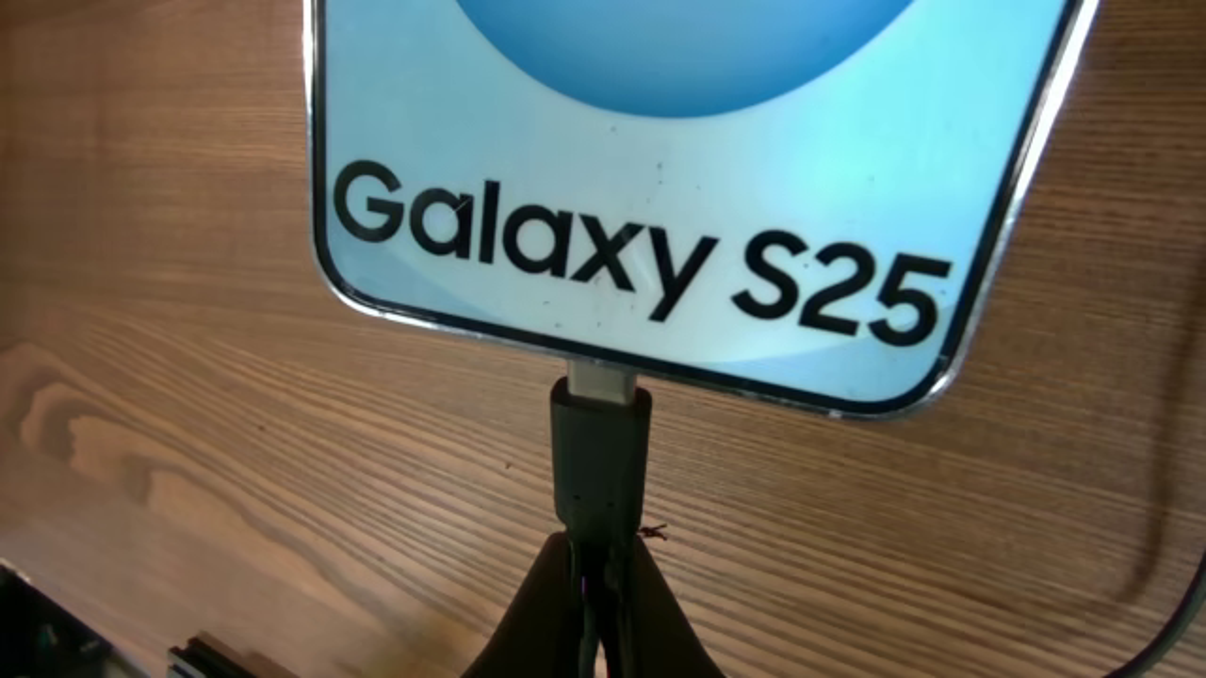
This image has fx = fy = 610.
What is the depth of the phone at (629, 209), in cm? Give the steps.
Real span ≈ 7.7 cm
Edges: (313, 209), (1018, 209)
Apparent span = 1018 − 313 = 705 px
Distance from the camera = focal length × real span ÷ apparent span = 610 × 7.7 ÷ 705 = 6.7 cm
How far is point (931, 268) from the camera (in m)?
0.061
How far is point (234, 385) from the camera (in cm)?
41.3
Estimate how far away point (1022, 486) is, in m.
0.212
